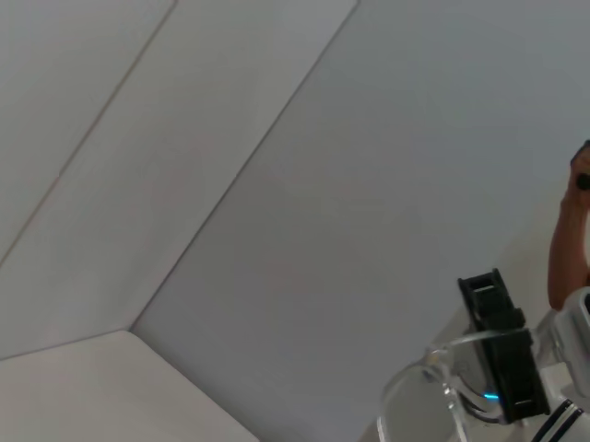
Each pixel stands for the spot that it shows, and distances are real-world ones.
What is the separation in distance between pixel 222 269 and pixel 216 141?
217mm

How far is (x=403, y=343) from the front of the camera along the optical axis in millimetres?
786

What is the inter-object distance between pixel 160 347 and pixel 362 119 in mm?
451

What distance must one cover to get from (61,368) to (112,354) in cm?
10.2

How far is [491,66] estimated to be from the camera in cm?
79.7

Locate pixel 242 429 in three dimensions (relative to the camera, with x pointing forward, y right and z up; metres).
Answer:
(0.804, -0.065, -0.293)

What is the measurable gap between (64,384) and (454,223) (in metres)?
0.536

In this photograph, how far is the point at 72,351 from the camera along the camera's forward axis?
2.313ft

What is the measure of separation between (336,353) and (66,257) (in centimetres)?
39.7

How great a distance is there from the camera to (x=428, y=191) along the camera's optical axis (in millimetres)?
791

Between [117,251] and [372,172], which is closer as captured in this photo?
[117,251]

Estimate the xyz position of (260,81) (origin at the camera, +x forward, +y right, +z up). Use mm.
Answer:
(704, -36, 179)

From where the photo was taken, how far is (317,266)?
806mm

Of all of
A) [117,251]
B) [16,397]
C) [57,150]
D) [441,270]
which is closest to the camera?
[57,150]

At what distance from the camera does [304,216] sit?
2.659ft

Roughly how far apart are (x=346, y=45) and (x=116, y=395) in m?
0.566

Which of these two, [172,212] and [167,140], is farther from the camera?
[172,212]

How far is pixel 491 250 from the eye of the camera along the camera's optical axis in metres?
0.777

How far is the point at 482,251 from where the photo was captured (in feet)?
2.553

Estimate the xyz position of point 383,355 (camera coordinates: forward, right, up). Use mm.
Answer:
(789, 133, -185)

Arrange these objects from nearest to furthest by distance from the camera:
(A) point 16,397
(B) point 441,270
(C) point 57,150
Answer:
1. (C) point 57,150
2. (A) point 16,397
3. (B) point 441,270

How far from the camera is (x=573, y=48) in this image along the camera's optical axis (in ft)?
2.590
